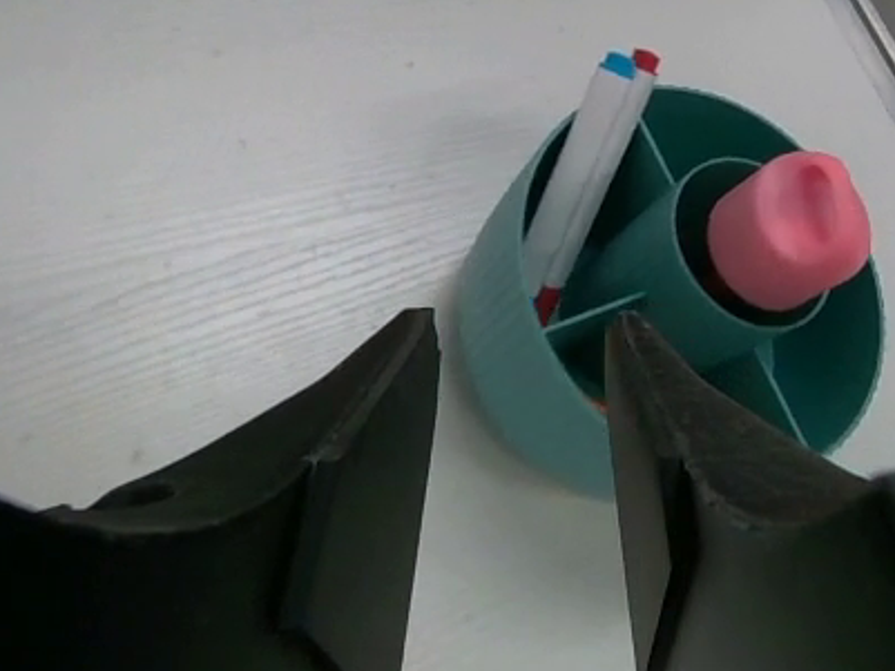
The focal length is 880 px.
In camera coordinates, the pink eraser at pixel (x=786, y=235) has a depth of 25.1 centimetres.
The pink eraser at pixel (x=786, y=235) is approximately 4.7 centimetres in width.
